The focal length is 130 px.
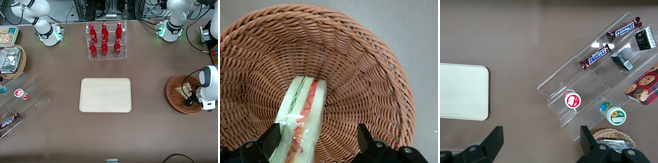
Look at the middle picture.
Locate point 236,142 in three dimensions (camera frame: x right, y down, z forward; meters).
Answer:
(-0.159, 0.101, 0.223)

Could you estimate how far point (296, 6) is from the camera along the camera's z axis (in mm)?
136

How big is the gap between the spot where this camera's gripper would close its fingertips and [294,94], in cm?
5.0

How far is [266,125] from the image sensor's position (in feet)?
0.769

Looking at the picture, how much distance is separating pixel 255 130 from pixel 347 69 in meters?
0.201

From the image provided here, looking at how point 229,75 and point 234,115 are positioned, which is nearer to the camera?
point 229,75

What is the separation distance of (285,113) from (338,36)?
0.107 m

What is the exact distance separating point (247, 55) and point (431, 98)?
0.919 ft

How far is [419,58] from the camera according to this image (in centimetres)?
18.6

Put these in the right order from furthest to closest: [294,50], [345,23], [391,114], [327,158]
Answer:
1. [327,158]
2. [294,50]
3. [391,114]
4. [345,23]

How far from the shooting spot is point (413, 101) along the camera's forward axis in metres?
0.149

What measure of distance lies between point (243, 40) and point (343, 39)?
0.411 feet

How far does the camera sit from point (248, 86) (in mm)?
220

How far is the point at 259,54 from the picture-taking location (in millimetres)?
199

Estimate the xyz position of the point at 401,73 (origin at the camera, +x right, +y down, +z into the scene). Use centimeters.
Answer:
(7.7, -1.0, 14.2)

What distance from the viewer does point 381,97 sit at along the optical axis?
0.595ft

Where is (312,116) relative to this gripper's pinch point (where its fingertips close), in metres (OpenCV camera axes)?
(-0.009, -0.014, -0.010)

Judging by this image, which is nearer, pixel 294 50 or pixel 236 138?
pixel 294 50

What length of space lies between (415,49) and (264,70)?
0.745 feet

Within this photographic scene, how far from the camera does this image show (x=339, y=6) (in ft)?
0.594

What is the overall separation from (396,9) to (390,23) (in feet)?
0.059

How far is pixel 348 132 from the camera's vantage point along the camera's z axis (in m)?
0.215

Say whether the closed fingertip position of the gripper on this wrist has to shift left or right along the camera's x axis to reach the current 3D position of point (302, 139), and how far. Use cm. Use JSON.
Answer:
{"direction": "left", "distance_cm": 1.8}

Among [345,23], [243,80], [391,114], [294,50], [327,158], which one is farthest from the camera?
[327,158]

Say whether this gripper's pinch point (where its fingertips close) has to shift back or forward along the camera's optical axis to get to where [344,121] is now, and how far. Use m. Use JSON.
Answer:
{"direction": "forward", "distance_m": 0.048}

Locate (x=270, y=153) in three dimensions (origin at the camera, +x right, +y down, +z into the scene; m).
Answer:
(-0.056, 0.066, 0.124)
